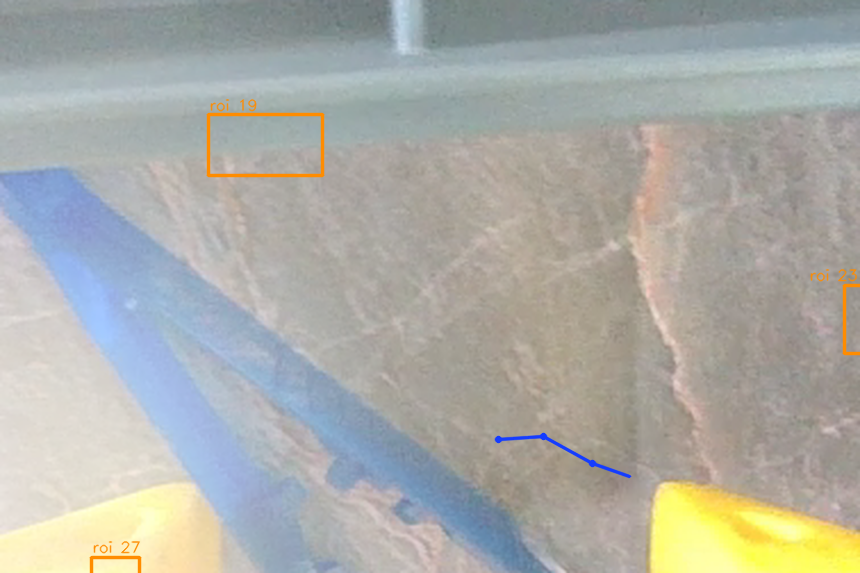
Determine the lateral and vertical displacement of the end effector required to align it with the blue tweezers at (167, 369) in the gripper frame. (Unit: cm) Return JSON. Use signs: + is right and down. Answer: {"right_cm": -2.5, "down_cm": -2.2}
